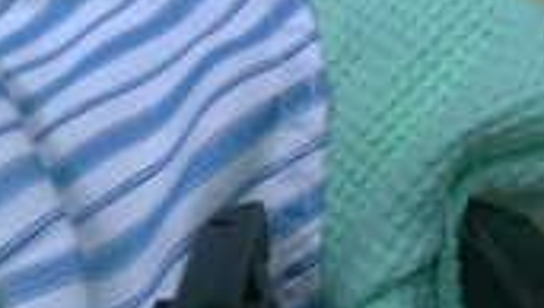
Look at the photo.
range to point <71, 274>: 9.5 cm
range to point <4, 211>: 9.9 cm
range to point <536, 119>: 8.7 cm
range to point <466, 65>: 9.7 cm
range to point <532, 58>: 9.2 cm
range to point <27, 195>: 10.0 cm
